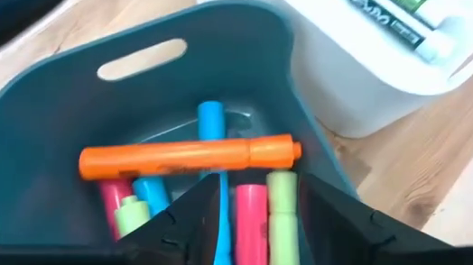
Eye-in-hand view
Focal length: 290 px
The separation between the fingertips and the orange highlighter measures 6 centimetres.
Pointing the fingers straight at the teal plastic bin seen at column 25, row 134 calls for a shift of 10 centimetres left and 1 centimetre up.
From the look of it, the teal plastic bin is 13 centimetres from the camera.
